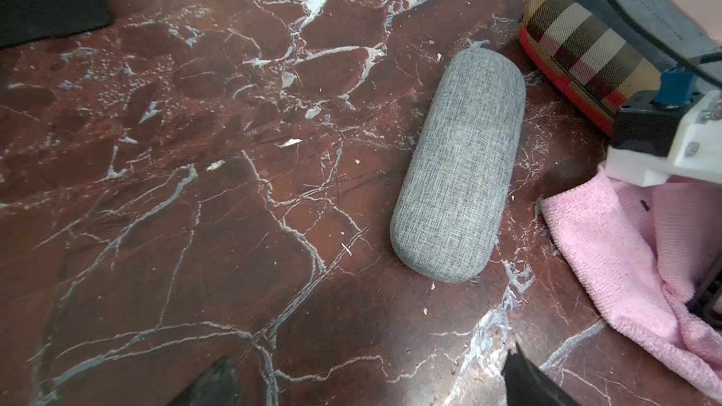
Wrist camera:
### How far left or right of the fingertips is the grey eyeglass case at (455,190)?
Approximately 5.0 cm to the right.

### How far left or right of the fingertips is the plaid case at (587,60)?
Approximately 16.4 cm to the right.

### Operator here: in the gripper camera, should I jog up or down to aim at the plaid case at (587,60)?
Up in the wrist-cam view.

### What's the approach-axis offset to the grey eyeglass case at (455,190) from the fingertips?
About 8.7 cm.

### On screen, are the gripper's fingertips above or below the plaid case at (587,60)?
In the image, the gripper's fingertips are below the plaid case at (587,60).

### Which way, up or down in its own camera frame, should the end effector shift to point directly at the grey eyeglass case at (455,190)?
Needs to go up.

